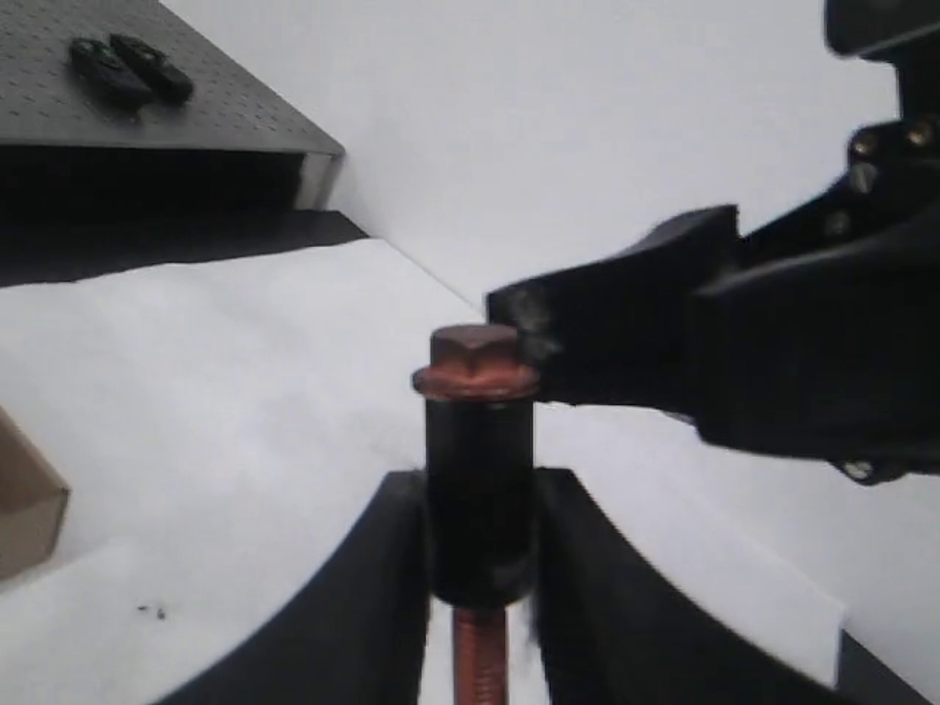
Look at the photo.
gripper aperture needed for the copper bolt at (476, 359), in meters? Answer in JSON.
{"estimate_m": 0.015}

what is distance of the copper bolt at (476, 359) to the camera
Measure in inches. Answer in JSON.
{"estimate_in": 4.2}

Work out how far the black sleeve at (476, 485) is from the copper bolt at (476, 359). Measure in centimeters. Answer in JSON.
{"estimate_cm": 1.8}

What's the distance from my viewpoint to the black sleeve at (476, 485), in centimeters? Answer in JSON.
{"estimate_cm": 10.6}

